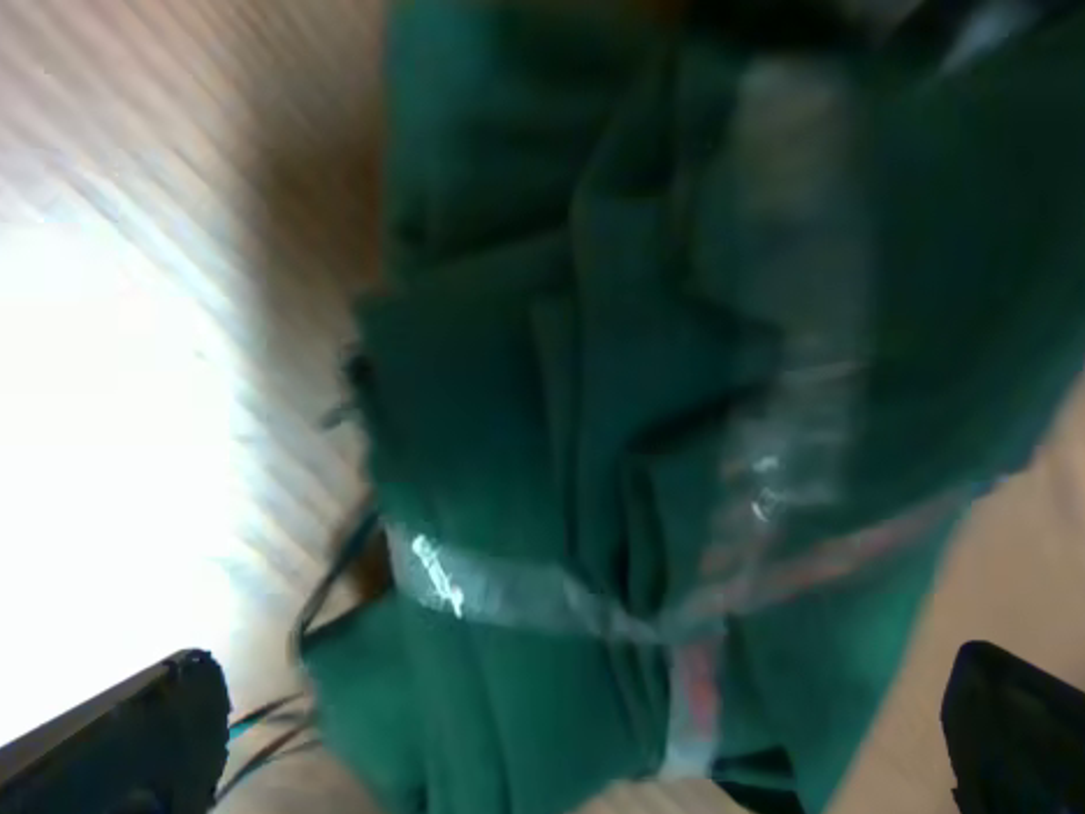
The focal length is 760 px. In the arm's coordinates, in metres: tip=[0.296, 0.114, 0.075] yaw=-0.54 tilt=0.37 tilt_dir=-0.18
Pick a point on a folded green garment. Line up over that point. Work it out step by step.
Folded green garment: pixel (749, 395)
Spot straight below the gripper: (495, 561)
Offset right in the picture: about 0.029 m
Offset up in the picture: about 0.033 m
Picture right, in the arm's axes = (cos(yaw), sin(yaw)) = (cos(-0.54), sin(-0.54)) = (0.858, -0.514)
Picture up, in the arm's axes = (-sin(yaw), cos(yaw)) = (0.514, 0.858)
Move = offset right * picture right + offset up * picture up = 0.029 * (0.858, -0.514) + 0.033 * (0.514, 0.858) = (0.042, 0.013) m
Target = tip + move = (0.296, 0.114) + (0.042, 0.013) = (0.338, 0.127) m
Distance to move = sqrt(0.042^2 + 0.013^2) = 0.044 m
Lined up before the move (within 0.02 m)? 0.044 >= 0.02, so no
